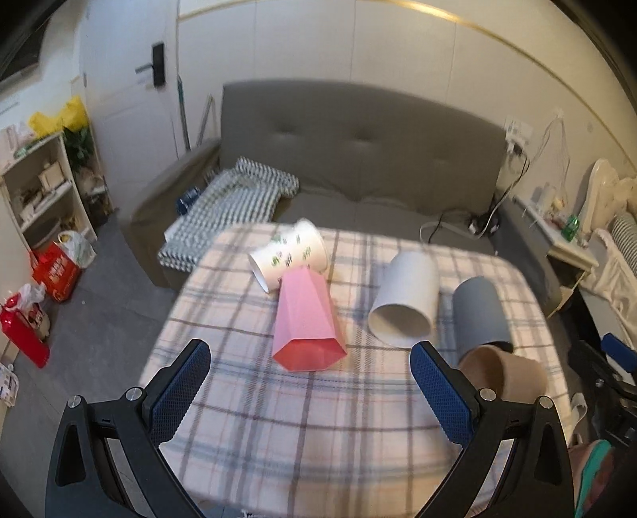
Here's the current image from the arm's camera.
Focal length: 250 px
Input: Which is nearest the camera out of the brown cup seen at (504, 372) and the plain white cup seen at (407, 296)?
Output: The brown cup
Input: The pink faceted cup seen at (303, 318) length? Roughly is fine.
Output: 0.11 m
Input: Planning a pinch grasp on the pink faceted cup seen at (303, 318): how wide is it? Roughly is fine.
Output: 0.06 m
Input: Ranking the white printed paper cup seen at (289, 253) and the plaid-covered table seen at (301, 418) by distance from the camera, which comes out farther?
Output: The white printed paper cup
